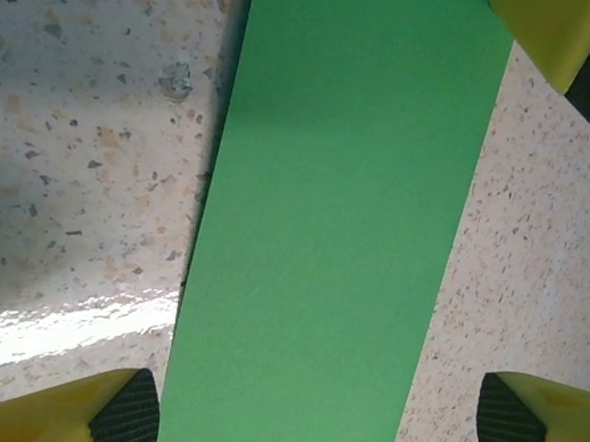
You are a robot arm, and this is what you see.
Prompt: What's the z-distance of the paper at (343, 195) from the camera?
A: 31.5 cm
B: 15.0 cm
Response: B

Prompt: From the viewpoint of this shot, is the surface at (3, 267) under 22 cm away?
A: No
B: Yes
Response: B

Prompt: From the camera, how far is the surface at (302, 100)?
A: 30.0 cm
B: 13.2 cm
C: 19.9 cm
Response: B

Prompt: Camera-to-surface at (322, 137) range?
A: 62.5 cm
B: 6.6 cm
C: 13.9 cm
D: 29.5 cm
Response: C

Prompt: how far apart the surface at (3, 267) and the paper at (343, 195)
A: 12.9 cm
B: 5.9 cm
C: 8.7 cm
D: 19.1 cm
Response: C

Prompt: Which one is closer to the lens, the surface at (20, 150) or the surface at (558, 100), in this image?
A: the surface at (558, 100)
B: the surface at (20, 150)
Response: B

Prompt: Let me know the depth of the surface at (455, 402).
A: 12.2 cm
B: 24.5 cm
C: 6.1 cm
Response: B

